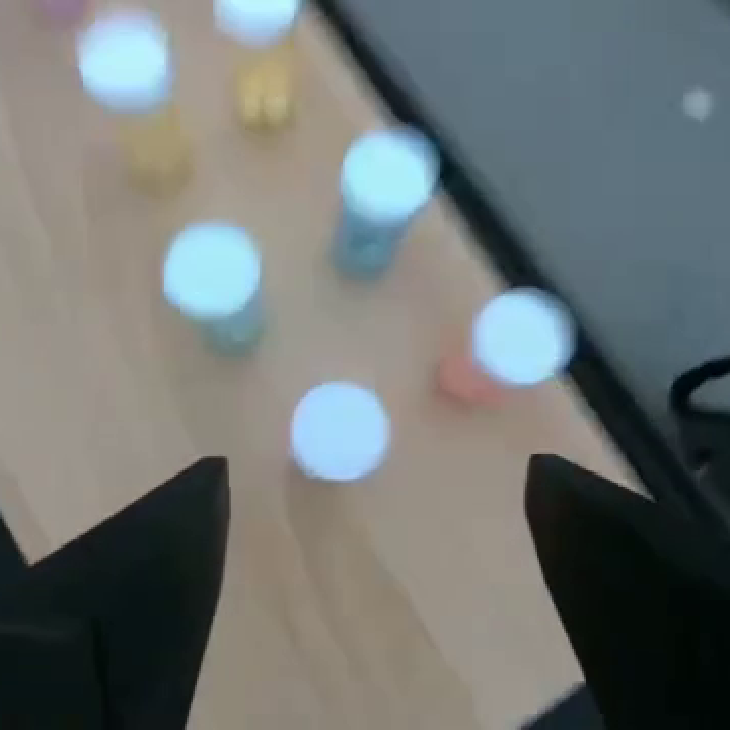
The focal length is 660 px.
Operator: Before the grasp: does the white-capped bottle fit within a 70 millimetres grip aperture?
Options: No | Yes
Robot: Yes
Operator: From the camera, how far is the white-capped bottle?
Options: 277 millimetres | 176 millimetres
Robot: 176 millimetres
